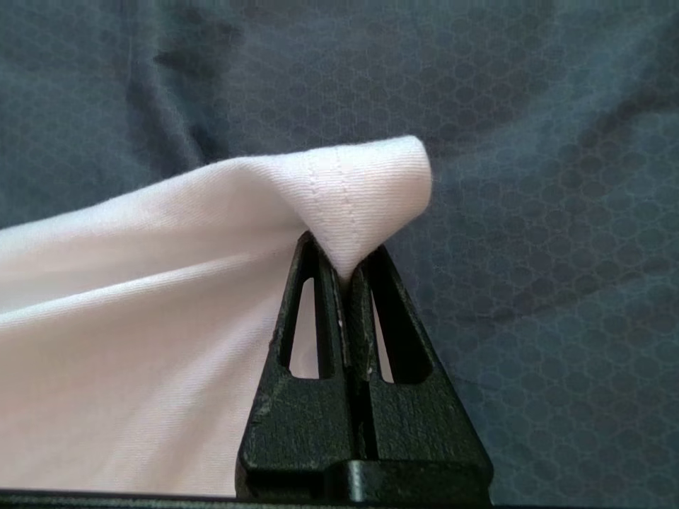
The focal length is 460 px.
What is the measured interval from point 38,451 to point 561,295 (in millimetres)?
185

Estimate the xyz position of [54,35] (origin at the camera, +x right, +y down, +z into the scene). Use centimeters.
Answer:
(-13.1, -10.1, 19.7)

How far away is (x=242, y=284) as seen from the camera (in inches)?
5.56

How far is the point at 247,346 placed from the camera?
0.141m

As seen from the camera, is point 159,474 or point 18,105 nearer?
point 159,474

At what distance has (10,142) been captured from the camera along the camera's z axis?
7.32 inches

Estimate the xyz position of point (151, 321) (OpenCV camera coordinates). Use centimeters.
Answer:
(-6.2, 2.2, 14.5)

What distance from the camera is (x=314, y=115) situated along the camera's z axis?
18.2 centimetres

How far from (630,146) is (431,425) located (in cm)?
14.3

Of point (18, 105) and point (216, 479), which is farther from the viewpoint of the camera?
point (18, 105)

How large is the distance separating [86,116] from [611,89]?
0.207m

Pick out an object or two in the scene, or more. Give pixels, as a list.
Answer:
- stitched hem (353, 191)

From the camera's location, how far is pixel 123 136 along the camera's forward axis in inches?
7.28

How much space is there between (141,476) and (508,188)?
15.8 centimetres

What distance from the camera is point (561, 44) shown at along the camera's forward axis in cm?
17.6

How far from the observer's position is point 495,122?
0.574 feet

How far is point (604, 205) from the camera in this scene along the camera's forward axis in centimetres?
16.5
